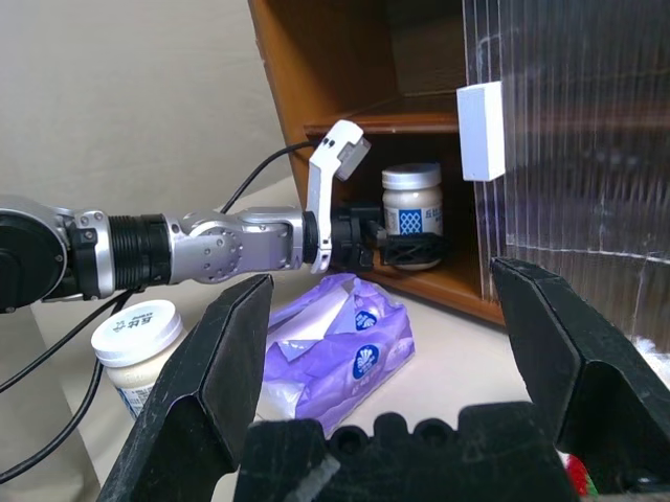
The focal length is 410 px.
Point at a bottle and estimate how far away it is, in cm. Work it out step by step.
Position in the image: (412, 194)
Opposite edges: (412, 163), (412, 232)
Apparent span = 232 - 163 = 69 px
True span ≈ 6.3 cm
Distance = focal length * true span / apparent span = 410 * 6.3 / 69 = 37.4 cm
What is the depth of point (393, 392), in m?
0.29
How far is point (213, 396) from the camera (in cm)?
6.9
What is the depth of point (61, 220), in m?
0.26
